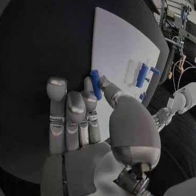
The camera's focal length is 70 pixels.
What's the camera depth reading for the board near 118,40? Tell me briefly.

Close to 11.5 cm.

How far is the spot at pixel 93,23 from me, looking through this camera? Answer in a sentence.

It's roughly 8.2 cm from the lens.

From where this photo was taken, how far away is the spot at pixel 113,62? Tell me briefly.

Maybe 13.6 cm.

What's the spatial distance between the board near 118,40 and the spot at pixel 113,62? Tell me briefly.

About 3.9 cm apart.

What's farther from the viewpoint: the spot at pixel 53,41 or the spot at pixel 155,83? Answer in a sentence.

It would be the spot at pixel 155,83.

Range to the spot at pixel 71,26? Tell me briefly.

7.2 cm from the camera.

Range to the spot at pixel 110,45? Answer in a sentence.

The spot at pixel 110,45 sits about 11.3 cm away.

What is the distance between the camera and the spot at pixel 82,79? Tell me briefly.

12.2 cm.

